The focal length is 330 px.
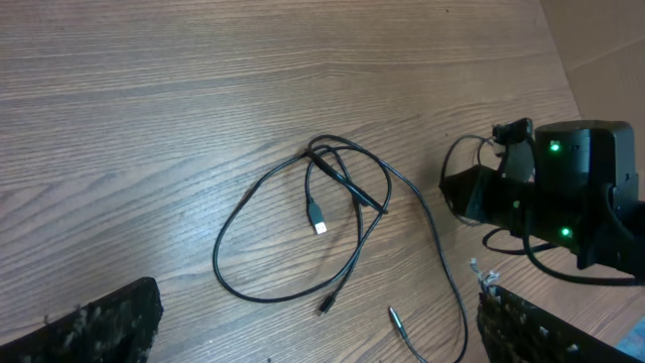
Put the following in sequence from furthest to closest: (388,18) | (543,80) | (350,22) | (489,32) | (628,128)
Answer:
(543,80) > (489,32) > (388,18) > (350,22) > (628,128)

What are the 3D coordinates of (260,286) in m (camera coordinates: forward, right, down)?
(0.388, -0.075, 0.125)

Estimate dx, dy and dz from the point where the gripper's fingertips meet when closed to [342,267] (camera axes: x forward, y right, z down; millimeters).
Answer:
(343, 26, 81)

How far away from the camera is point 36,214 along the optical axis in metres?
0.312

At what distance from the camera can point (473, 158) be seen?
58.7cm

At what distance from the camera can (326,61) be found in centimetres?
49.0

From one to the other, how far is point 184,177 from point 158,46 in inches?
6.40

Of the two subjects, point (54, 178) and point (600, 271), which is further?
point (600, 271)

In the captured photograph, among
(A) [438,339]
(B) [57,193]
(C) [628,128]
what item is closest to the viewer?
(C) [628,128]

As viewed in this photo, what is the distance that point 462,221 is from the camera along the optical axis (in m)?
0.545

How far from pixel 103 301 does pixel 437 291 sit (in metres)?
0.501

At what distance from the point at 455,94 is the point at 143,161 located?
51.8 cm

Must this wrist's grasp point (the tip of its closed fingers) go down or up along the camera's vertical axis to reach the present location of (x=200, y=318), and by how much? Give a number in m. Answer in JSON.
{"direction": "down", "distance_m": 0.115}

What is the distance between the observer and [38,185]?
1.041ft

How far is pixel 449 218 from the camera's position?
536 mm

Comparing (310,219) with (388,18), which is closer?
(310,219)

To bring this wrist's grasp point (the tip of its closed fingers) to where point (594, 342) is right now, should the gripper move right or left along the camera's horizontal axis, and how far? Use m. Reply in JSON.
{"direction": "right", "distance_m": 0.053}

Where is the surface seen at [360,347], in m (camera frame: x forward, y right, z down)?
(0.428, 0.048, 0.217)

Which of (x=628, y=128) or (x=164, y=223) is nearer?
(x=628, y=128)

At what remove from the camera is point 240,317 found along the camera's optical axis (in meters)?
0.373

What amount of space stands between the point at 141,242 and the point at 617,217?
0.452 m

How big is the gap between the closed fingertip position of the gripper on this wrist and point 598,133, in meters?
0.312

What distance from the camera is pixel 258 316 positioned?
0.382m

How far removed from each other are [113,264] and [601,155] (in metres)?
0.470

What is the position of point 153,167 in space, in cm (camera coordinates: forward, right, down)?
(36.3, -18.9, -1.6)

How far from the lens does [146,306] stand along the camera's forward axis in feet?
0.289

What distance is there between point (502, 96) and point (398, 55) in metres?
0.259
